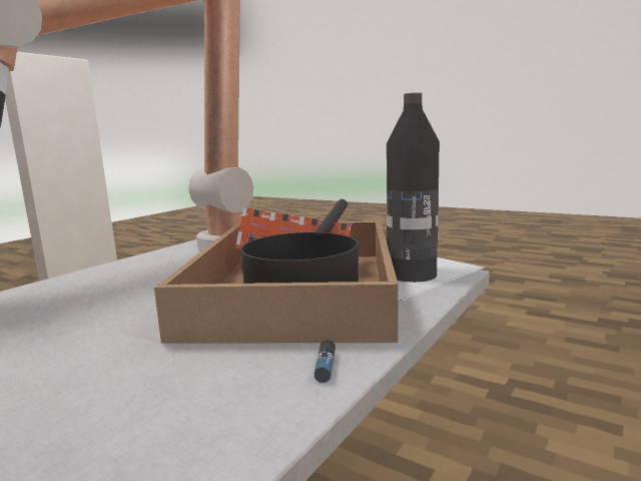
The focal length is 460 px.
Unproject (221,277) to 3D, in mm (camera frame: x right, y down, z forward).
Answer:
(-175, 65, 812)

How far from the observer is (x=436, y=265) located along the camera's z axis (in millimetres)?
794

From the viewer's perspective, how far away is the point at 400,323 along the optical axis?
24.32 inches

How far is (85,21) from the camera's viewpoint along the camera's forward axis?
2.566 ft

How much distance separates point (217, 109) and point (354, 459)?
989 mm

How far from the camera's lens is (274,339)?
0.571 m

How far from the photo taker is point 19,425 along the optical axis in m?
0.426

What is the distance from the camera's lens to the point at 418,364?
177.6 centimetres

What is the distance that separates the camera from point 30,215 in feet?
5.744

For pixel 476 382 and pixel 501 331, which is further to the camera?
pixel 501 331

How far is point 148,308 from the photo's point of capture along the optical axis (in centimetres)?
71.1

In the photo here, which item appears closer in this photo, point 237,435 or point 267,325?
point 237,435

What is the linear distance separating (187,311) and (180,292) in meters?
0.026

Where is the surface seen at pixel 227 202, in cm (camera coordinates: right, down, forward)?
(-20.5, -8.3, 101.2)

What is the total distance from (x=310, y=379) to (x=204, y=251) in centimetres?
33.7

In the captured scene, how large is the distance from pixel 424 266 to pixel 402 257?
0.040 m

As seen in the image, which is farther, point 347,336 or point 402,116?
point 402,116
